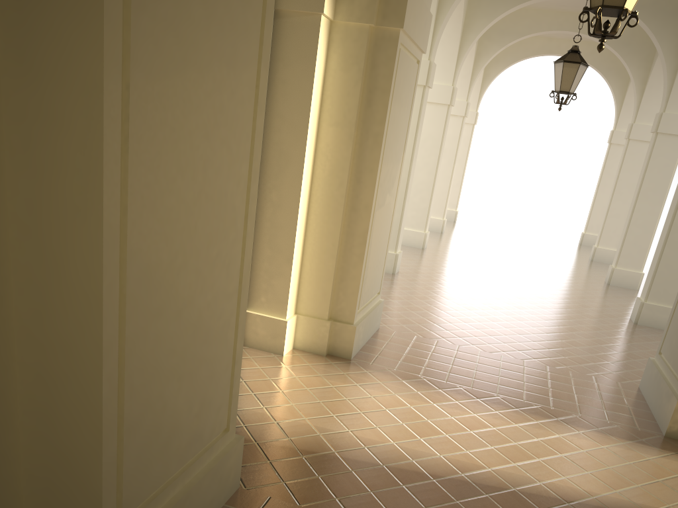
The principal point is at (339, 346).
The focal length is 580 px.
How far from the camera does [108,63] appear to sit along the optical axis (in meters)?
2.06

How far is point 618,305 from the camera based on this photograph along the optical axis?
12.2 m

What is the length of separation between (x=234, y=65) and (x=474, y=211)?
2614 centimetres

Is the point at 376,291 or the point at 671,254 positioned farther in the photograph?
the point at 671,254

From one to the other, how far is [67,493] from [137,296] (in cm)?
100

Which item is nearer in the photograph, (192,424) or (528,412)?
(192,424)

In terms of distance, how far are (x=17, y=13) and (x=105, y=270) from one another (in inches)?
37.3

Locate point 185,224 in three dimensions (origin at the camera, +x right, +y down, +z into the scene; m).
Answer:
(-0.74, -0.59, 2.79)

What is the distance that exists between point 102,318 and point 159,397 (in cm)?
69

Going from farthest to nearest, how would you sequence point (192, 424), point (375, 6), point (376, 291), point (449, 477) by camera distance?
point (376, 291) > point (375, 6) > point (449, 477) > point (192, 424)

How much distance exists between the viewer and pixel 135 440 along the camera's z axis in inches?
111

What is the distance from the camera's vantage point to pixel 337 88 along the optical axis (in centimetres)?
606

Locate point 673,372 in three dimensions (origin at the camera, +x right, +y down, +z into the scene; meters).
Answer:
(3.79, 0.30, 6.58)

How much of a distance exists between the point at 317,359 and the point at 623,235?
10498 mm

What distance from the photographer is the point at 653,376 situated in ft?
23.0

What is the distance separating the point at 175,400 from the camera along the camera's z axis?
10.2 feet

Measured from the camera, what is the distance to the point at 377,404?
590cm

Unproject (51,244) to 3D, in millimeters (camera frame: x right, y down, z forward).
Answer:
(-1151, -410, 2326)

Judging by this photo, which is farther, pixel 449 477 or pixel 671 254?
pixel 671 254

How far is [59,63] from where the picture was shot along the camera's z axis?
2.09 meters

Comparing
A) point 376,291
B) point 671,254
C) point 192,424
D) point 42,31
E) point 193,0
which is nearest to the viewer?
point 42,31

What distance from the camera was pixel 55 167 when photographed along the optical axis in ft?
7.27

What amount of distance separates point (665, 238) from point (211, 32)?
999 centimetres
